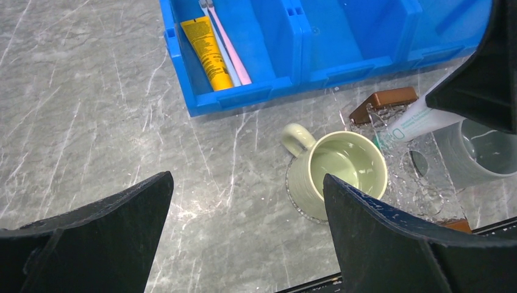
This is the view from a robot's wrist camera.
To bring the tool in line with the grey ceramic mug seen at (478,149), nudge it right.
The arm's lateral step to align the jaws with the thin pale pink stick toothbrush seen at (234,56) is 3.3 cm to the left.
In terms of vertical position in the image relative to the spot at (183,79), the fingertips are further down.
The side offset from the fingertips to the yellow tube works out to 9.2 cm to the left.
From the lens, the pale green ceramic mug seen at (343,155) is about 36.9 cm away.
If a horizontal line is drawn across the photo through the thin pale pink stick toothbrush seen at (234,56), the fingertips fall below it.
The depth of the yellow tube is 40.7 cm.
